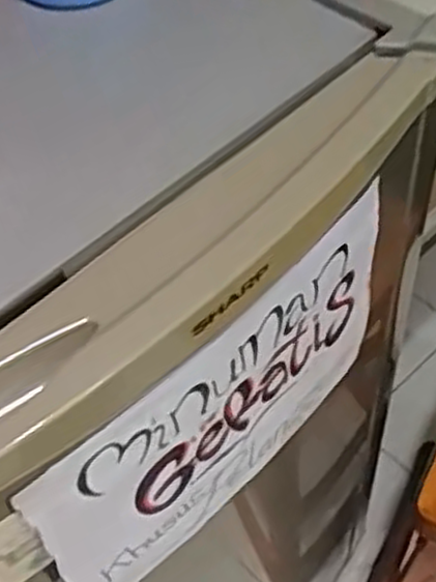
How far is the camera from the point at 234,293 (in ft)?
1.393

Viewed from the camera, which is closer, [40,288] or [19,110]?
[40,288]

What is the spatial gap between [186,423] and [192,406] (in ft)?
0.046

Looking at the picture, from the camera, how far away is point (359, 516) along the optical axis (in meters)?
1.244

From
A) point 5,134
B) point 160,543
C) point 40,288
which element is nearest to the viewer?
point 40,288

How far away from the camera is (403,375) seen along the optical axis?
1474 millimetres

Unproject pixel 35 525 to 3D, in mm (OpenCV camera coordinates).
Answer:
(-95, 123, 419)

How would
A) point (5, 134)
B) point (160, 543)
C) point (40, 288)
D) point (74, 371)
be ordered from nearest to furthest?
point (74, 371) < point (40, 288) < point (5, 134) < point (160, 543)

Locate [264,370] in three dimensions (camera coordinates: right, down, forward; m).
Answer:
(0.030, 0.051, 0.516)

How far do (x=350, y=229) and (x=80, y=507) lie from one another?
234mm

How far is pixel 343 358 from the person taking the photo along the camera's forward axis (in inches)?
24.76

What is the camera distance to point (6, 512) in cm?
39.6

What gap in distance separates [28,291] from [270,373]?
0.580 ft

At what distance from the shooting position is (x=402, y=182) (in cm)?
55.3

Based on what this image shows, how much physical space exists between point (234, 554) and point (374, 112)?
89.5cm

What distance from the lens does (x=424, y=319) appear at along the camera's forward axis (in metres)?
1.505

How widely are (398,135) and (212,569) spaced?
2.904 feet

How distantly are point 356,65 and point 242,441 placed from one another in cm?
26.6

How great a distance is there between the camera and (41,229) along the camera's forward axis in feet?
1.678

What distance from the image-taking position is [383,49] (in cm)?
52.4

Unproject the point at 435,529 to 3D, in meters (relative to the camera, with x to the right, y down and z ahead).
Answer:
(0.206, 0.225, 0.756)

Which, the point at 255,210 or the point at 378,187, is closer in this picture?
the point at 255,210

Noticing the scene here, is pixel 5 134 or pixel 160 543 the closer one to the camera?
pixel 5 134
